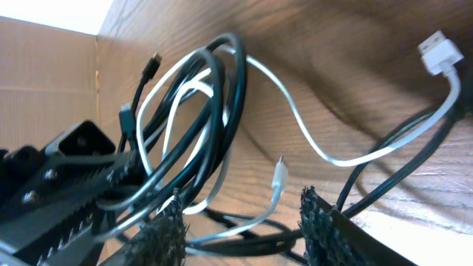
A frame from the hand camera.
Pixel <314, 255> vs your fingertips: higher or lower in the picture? lower
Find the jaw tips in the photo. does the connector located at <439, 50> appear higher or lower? higher
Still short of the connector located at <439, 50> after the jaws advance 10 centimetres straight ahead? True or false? false
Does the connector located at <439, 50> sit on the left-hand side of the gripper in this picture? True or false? false
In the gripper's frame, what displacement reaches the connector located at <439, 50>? right: 11.4 centimetres, then up: 5.7 centimetres, then forward: 6.9 centimetres
